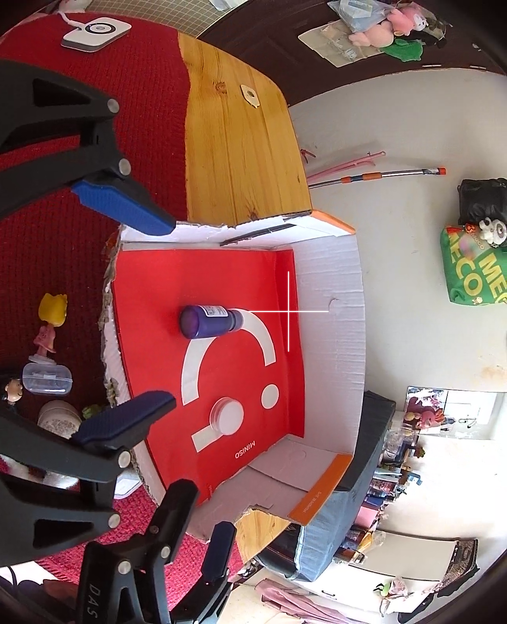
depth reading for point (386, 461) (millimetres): 897
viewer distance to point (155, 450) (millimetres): 171
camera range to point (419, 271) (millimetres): 869
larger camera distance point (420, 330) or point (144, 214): point (420, 330)
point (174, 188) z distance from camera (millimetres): 195
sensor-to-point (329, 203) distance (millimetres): 1132
